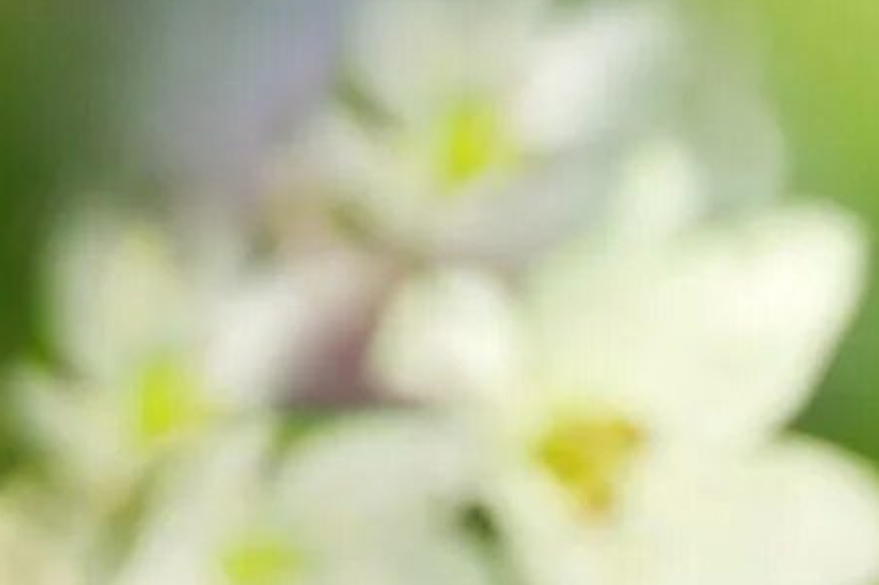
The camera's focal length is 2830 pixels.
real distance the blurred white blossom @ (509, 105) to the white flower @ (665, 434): 0.4 in
